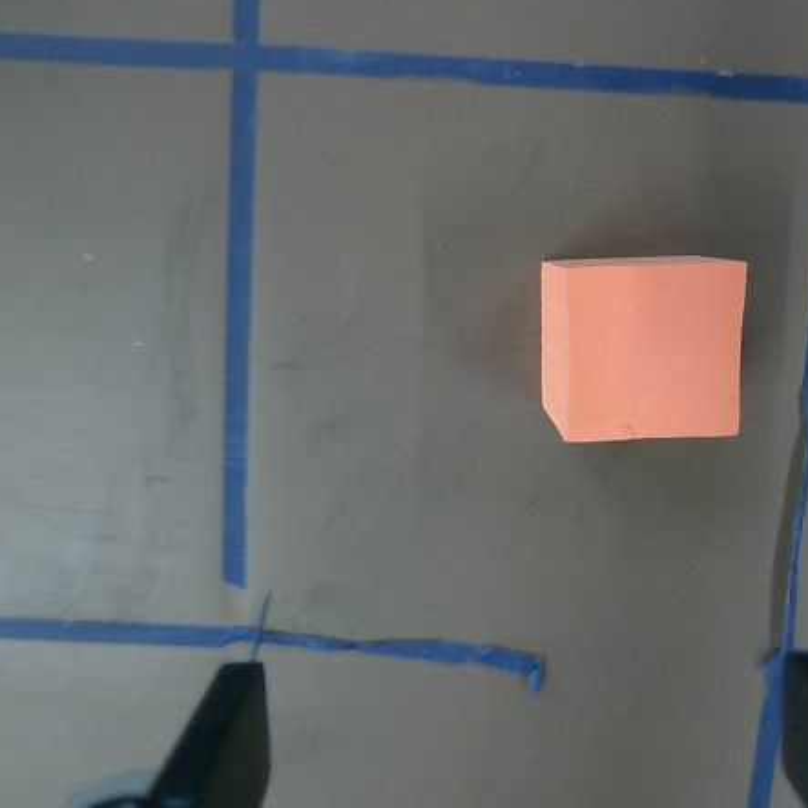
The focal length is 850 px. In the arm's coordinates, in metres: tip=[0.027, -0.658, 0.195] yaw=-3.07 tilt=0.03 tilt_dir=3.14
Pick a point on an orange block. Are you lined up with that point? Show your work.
Orange block: at (641, 332)
Spot straight below the gripper: (475, 462)
Gap right in the picture ~ 0.054 m
Gap up in the picture ~ 0.057 m
Picture right, in the arm's axes = (cos(yaw), sin(yaw)) = (cos(-3.07), sin(-3.07)) = (-0.997, -0.072)
Picture up, in the arm's axes = (-sin(yaw), cos(yaw)) = (0.072, -0.997)
Move = gap right * picture right + gap up * picture up = 0.054 * (-0.997, -0.072) + 0.057 * (0.072, -0.997) = (-0.050, -0.061) m
Goal = tip + move = (0.027, -0.658) + (-0.050, -0.061) = (-0.023, -0.719) m
Distance to move = sqrt((-0.050)**2 + (-0.061)**2) = 0.079 m
Lined up (within 0.02 m)? 0.079 >= 0.02, so no
